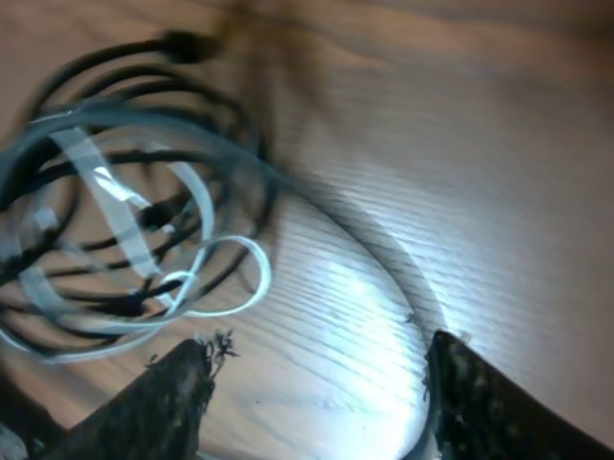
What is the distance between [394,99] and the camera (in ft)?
0.60

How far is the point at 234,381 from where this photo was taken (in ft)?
0.93

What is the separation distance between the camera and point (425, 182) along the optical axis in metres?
0.19

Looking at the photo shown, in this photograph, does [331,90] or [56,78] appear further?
[56,78]

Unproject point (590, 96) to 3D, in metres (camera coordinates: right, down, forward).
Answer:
(0.103, -0.049, 0.149)

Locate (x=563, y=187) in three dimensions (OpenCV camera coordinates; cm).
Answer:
(10.0, -1.7, 16.2)

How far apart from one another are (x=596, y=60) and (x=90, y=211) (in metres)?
0.31

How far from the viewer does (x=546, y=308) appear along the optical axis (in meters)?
0.18

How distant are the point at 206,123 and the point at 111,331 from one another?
20.6cm

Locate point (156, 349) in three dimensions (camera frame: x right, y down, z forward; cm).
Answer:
(-11.5, 9.1, 31.7)

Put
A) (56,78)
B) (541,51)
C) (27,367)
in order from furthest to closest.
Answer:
(27,367) > (56,78) > (541,51)

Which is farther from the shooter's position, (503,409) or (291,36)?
(291,36)

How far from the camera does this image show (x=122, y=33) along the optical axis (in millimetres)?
243

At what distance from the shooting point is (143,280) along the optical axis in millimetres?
300

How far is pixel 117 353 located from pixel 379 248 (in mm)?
256

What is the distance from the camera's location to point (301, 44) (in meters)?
0.20

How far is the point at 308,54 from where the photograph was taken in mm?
194

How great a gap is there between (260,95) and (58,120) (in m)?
0.17

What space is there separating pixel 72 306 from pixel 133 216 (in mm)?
133

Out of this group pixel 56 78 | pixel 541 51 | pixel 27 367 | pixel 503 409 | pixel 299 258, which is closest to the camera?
pixel 503 409

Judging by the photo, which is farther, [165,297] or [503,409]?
[165,297]

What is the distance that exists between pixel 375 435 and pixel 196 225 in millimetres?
165

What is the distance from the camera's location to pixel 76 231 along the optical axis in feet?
1.06
